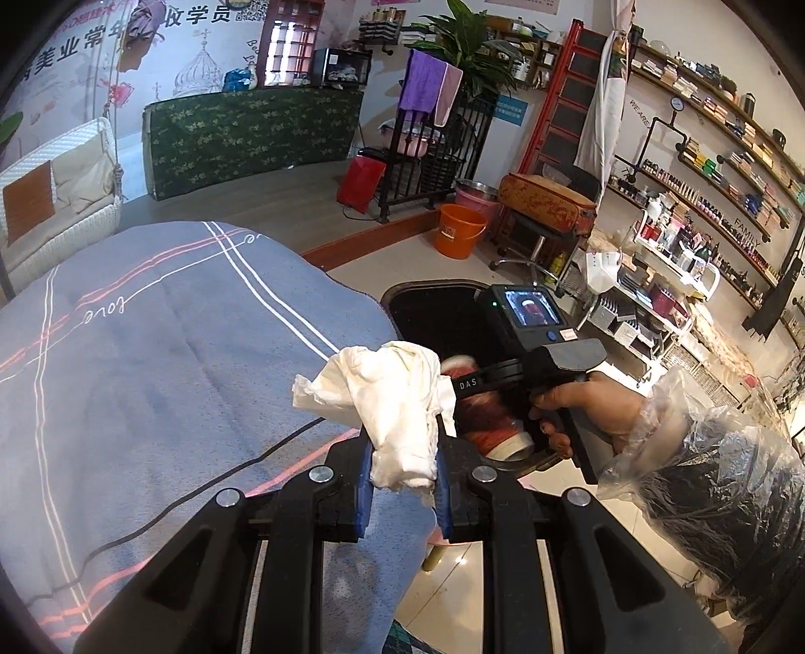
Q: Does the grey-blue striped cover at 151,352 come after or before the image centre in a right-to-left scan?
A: after
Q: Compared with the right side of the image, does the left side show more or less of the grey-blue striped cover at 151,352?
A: more
